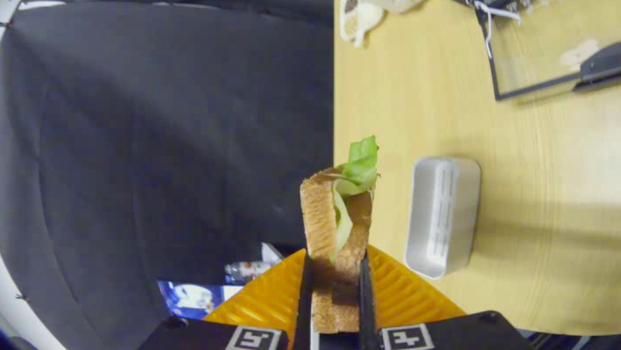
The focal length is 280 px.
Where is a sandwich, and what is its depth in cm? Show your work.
Position in the image: (337, 223)
Endpoints: (305, 229), (368, 237)
Apparent size = √((368 - 305)² + (237 - 229)²) = 64 px
Physical size ≈ 3.1 cm
Distance from the camera = focal length × physical size / apparent size = 280 × 3.1 / 64 = 13.6 cm
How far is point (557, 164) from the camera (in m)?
0.211
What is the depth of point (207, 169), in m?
0.806
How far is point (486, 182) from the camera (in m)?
0.286
